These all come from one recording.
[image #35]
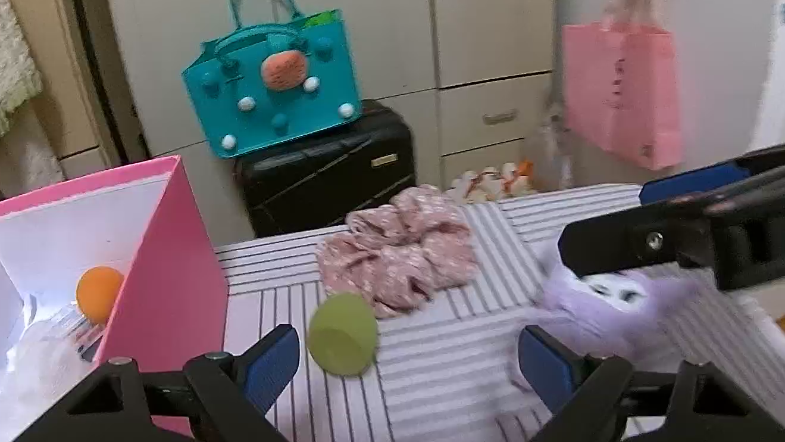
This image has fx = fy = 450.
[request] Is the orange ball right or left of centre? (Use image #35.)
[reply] left
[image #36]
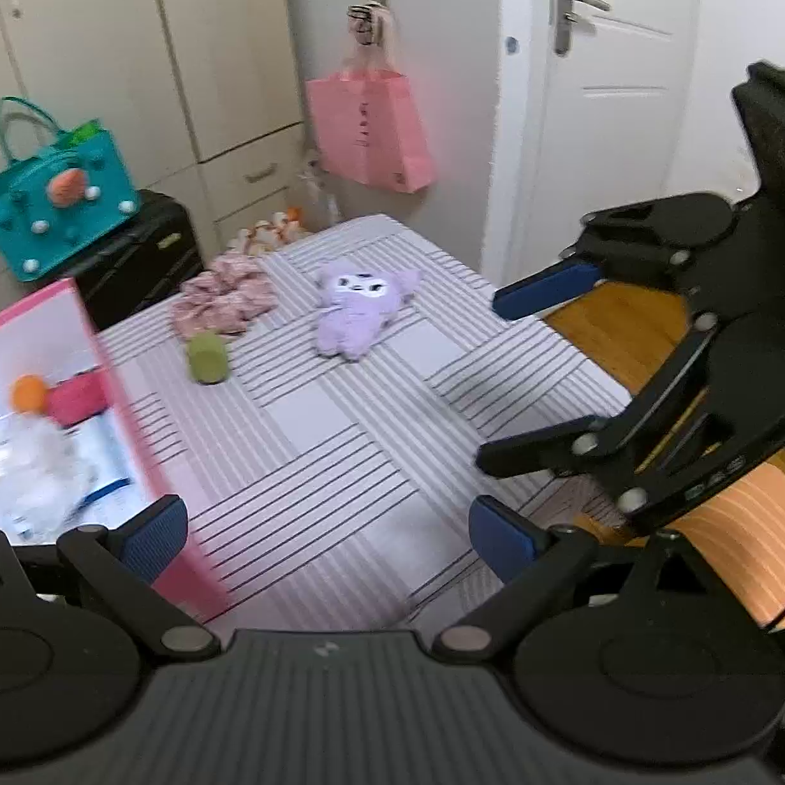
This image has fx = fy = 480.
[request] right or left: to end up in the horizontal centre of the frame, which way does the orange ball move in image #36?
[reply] right
